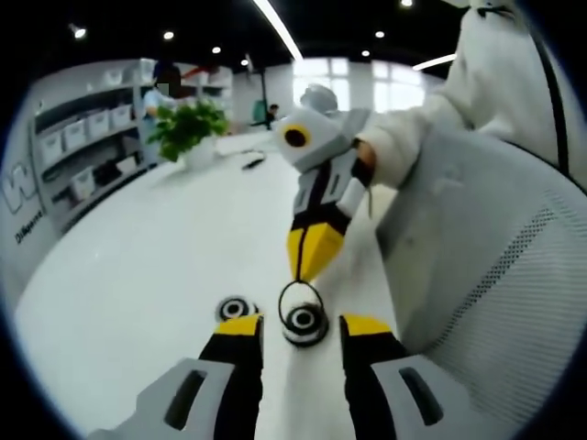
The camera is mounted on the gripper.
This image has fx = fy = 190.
* **point (138, 221) camera distance:** 38.3 cm.
* **point (309, 67) distance from viewpoint:** 363.9 cm.
* **point (416, 270) depth value:** 20.1 cm.
* **point (212, 95)/point (349, 129) farther from lens:** Point (212, 95).
* **measured depth of point (229, 286):** 21.4 cm.
* **point (399, 182) camera depth:** 25.4 cm.
* **Euclidean distance point (416, 270) to point (309, 67):** 523.2 cm.
